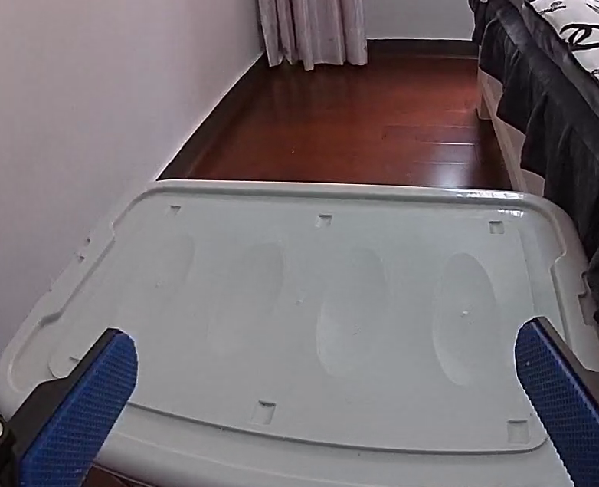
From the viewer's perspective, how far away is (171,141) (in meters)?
1.378

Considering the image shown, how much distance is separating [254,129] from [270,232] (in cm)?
117.1

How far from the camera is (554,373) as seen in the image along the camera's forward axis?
90 millimetres

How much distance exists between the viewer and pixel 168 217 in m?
0.669

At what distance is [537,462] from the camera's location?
1.079ft

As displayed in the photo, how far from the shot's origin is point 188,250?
0.607m

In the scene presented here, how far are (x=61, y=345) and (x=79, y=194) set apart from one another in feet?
1.888

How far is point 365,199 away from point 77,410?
58.6cm

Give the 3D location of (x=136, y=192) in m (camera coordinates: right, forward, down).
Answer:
(-0.261, 0.719, -0.078)

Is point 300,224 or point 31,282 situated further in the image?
point 31,282

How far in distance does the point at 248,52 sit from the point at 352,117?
2.033ft

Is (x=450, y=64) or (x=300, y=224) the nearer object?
(x=300, y=224)

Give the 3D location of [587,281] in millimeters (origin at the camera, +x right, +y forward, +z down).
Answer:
(316, 449, 49)

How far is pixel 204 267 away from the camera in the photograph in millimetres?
581

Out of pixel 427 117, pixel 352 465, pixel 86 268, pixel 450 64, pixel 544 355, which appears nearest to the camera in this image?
pixel 544 355

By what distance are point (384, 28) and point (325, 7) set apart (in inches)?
13.28

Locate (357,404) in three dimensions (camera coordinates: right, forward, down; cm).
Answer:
(5.1, 40.8, 14.7)

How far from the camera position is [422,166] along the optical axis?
4.554ft

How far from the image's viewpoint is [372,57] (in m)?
2.177

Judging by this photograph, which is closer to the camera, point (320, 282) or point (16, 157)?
point (320, 282)

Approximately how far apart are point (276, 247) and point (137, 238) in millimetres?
204

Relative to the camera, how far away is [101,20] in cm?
95.8

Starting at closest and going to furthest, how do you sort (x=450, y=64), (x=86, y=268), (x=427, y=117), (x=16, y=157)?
(x=86, y=268) < (x=16, y=157) < (x=427, y=117) < (x=450, y=64)
